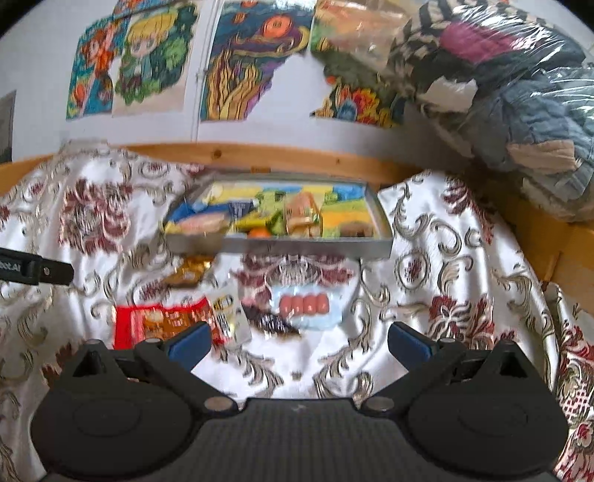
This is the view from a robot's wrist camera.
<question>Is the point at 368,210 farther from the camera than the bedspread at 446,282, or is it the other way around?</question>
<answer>the point at 368,210</answer>
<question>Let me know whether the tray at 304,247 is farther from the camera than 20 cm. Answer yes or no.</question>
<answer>yes</answer>
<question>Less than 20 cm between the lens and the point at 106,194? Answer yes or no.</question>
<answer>no</answer>
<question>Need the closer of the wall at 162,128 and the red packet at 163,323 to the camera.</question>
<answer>the red packet</answer>
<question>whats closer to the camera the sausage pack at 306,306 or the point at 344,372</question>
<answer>the point at 344,372</answer>
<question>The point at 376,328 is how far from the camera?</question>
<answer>30.6 cm</answer>
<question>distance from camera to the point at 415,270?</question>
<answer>36.9 cm</answer>
